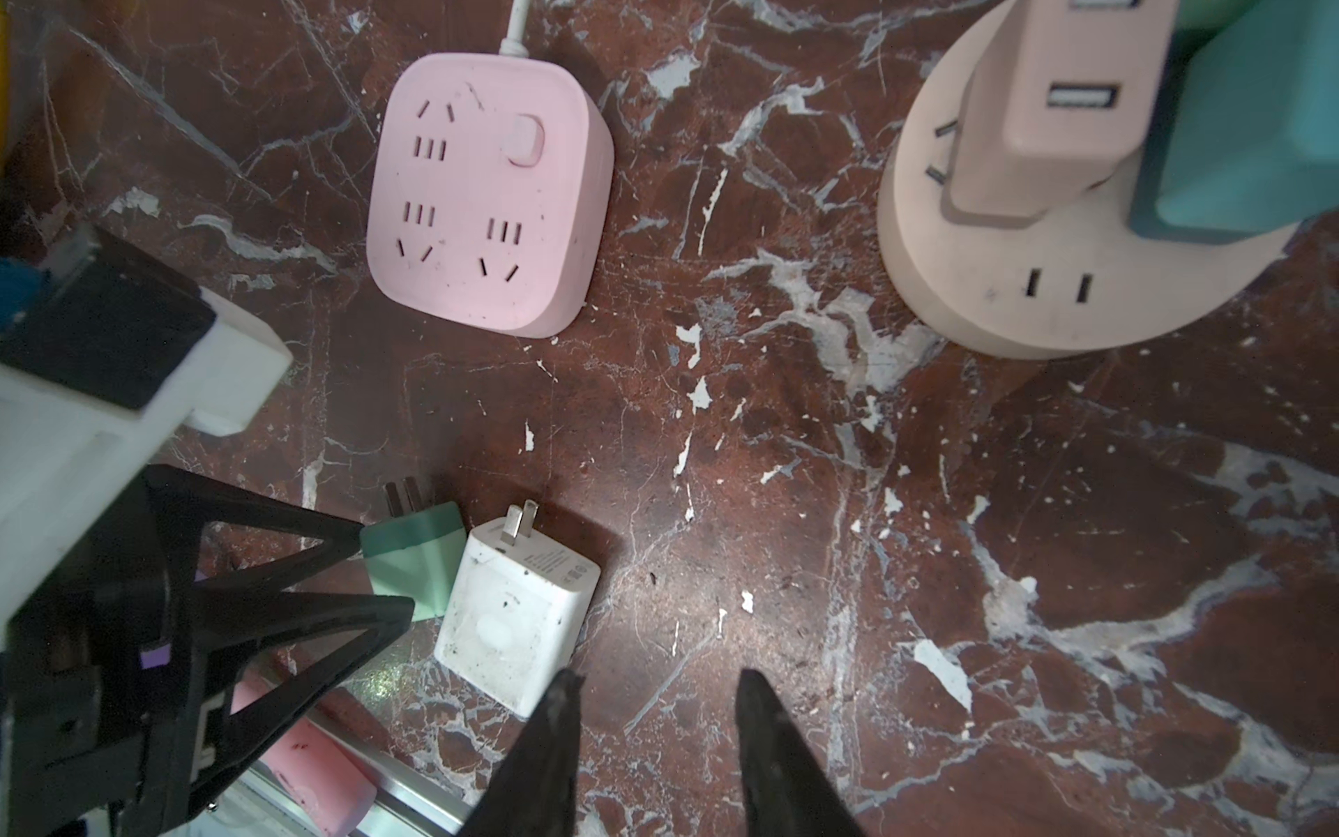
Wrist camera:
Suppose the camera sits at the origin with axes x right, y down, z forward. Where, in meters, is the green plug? (-0.108, 0.052, 0.212)
